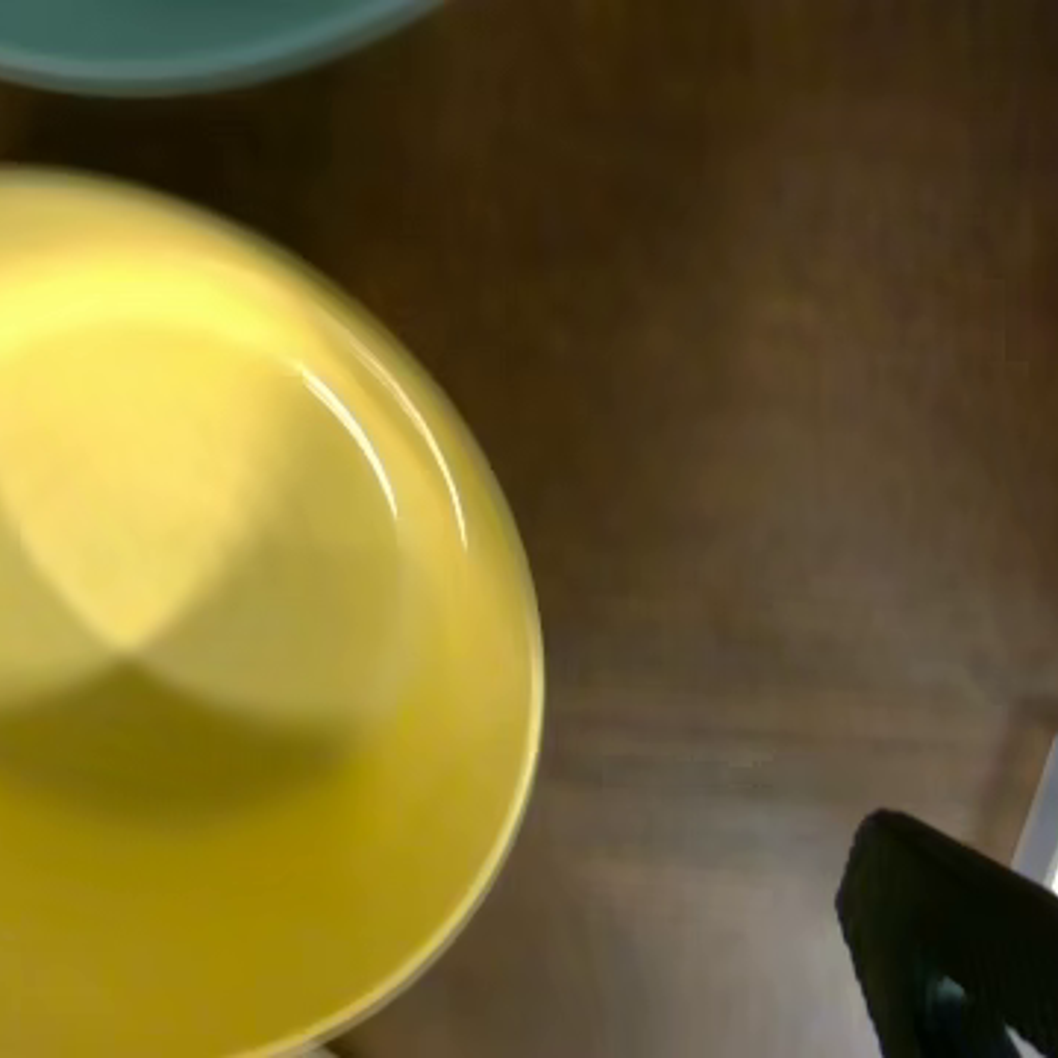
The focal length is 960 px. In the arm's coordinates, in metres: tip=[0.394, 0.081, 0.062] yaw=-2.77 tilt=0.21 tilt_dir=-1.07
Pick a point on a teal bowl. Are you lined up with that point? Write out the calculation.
Teal bowl: at (66, 45)
Going straight down, the gripper lands at: (405, 631)
Error right in the picture ≈ -0.037 m
Error up in the picture ≈ 0.081 m
Picture right, in the arm's axes = (cos(yaw), sin(yaw)) = (cos(-2.77), sin(-2.77)) = (-0.932, -0.363)
Picture up, in the arm's axes = (-sin(yaw), cos(yaw)) = (0.363, -0.932)
Move = error right × picture right + error up × picture up = -0.037 × (-0.932, -0.363) + 0.081 × (0.363, -0.932) = (0.064, -0.062) m
New position = tip + move = (0.394, 0.081) + (0.064, -0.062) = (0.458, 0.019) m
Distance to move = √(0.064² + (-0.062)²) = 0.089 m
Lined up (within 0.02 m)? 0.089 ≥ 0.02, so no
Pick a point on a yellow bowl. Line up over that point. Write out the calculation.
Yellow bowl: at (39, 568)
Going straight down, the gripper lands at: (405, 631)
Error right in the picture ≈ -0.062 m
Error up in the picture ≈ 0.009 m
Picture right, in the arm's axes = (cos(yaw), sin(yaw)) = (cos(-2.77), sin(-2.77)) = (-0.932, -0.363)
Picture up, in the arm's axes = (-sin(yaw), cos(yaw)) = (0.363, -0.932)
Move = error right × picture right + error up × picture up = -0.062 × (-0.932, -0.363) + 0.009 × (0.363, -0.932) = (0.061, 0.014) m
New position = tip + move = (0.394, 0.081) + (0.061, 0.014) = (0.455, 0.095) m
Distance to move = √(0.061² + 0.014²) = 0.063 m
Lined up before moving (within 0.02 m)? 0.063 ≥ 0.02, so no
